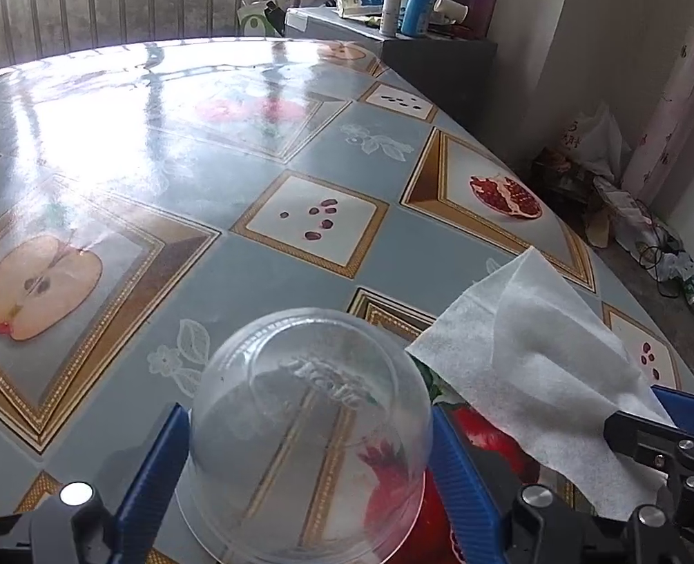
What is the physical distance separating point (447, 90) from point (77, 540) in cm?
127.7

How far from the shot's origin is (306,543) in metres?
0.104

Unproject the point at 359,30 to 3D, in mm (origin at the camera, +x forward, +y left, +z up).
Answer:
(869, -43, 590)

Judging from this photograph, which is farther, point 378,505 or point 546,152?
point 546,152

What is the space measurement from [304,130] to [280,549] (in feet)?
0.885

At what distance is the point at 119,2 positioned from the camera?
59.77 inches

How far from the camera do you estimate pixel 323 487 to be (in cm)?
10.2

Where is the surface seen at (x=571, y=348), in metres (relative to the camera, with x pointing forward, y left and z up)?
(0.173, -0.104, -0.029)

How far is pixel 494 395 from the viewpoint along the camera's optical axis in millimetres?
160

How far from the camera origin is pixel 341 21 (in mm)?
927

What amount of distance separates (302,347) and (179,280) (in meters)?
0.094

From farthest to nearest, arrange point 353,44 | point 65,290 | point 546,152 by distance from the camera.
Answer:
point 546,152 → point 353,44 → point 65,290

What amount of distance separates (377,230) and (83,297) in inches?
6.00

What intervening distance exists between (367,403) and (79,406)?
0.108 m

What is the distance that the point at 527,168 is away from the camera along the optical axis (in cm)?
134.8

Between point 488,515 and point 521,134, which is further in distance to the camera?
point 521,134

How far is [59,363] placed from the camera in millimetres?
140

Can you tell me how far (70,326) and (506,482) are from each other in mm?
171

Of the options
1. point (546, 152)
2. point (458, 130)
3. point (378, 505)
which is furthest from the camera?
point (546, 152)

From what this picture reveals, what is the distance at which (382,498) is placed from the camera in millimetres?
106

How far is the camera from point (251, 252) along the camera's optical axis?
0.201m

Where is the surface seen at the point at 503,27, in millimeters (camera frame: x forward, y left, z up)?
(1175, -544, 853)

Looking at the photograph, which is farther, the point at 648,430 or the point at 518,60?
the point at 518,60
